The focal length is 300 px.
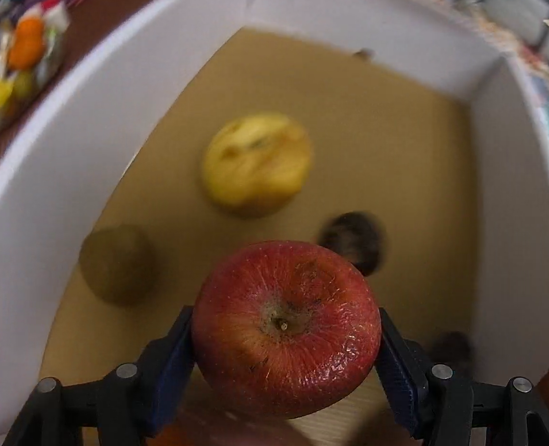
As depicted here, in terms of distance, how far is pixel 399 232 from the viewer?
20.8 centimetres

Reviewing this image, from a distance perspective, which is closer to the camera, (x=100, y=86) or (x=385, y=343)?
(x=385, y=343)

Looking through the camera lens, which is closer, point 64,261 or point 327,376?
point 327,376

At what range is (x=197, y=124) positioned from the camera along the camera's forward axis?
22.7cm

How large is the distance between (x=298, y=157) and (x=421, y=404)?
0.459 ft

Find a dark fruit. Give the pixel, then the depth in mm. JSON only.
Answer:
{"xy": [352, 240], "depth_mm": 176}

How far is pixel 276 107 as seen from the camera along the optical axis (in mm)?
243

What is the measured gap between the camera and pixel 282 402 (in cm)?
7.4

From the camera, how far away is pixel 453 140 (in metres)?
0.26

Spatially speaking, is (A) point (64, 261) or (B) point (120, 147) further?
(B) point (120, 147)

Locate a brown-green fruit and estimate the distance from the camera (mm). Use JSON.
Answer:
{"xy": [117, 264], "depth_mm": 139}

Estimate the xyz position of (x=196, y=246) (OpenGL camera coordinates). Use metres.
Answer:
(-0.051, -0.015, -0.189)

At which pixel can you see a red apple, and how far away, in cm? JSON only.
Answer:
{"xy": [285, 329], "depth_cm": 8.3}

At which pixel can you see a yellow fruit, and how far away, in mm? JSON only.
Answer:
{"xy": [256, 165], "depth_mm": 159}

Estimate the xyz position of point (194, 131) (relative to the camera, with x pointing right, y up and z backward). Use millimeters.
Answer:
(-65, 74, -224)

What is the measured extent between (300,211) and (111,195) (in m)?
0.14

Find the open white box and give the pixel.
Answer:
(23,157)

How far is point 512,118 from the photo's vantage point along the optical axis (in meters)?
0.19

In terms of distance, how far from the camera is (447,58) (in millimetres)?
249

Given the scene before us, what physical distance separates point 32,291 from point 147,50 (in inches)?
6.75

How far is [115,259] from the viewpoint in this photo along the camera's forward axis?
0.14 metres

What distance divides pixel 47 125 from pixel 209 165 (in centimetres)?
9.7
